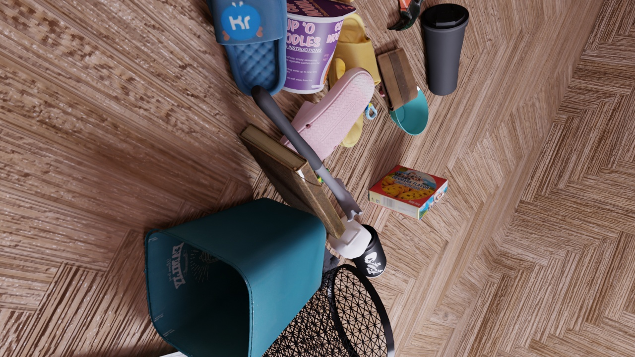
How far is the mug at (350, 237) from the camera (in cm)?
99.8
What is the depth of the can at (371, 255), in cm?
112.2
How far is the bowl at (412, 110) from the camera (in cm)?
106.8
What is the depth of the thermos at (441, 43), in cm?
110.5
